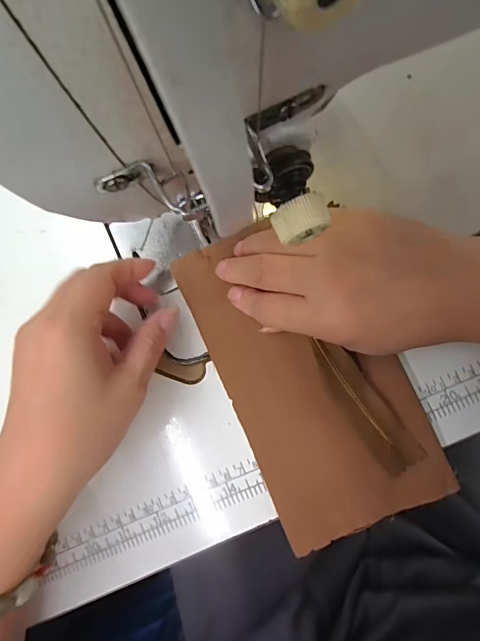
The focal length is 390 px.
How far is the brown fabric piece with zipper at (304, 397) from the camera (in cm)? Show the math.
Endpoints: (246, 227), (376, 523)
Real size ≈ 20.7 cm
Apparent size = sqrt((376 - 246)^2 + (523 - 227)^2) = 323 px
Depth = focal length * real size / apparent size = 390 * 20.7 / 323 = 25.0 cm
